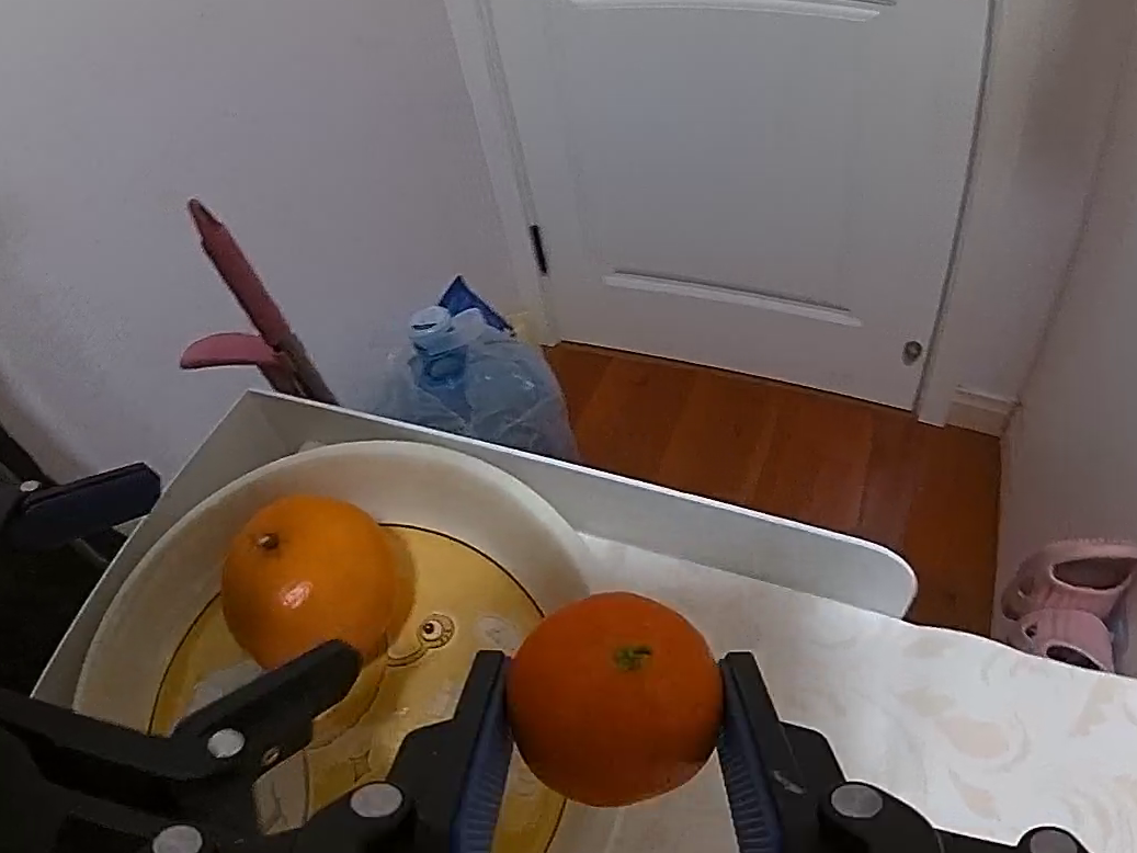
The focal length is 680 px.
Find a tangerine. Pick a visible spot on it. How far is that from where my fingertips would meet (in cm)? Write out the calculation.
Where the fingertips would meet: pixel (614, 688), depth: about 12.9 cm
Tangerine: pixel (616, 687), depth: about 9.8 cm
Forward = object depth - fingertip depth = 9.8 - 12.9 = -3.1 cm
Right of the fingertips: about 0.0 cm
Down from the fingertips: about -0.9 cm
Straight-line distance = sqrt(forward^2 + right^2 + down^2) = sqrt((-3.1)^2 + 0.0^2 + (-0.9)^2) = 3.2 cm
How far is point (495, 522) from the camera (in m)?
0.218
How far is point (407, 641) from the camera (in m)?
0.215
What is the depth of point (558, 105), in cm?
96.2
